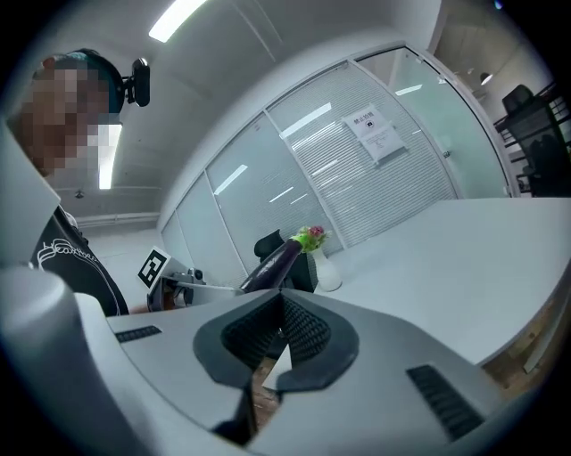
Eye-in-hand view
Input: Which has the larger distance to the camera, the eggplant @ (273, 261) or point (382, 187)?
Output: Point (382, 187)
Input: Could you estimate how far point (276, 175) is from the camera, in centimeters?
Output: 124.5 centimeters
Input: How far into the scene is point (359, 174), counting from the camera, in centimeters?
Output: 96.0 centimeters
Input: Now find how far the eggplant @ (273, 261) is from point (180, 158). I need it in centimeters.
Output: 279.3 centimeters
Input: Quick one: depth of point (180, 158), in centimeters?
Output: 190.6 centimeters
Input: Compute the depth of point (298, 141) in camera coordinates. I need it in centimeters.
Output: 112.9 centimeters
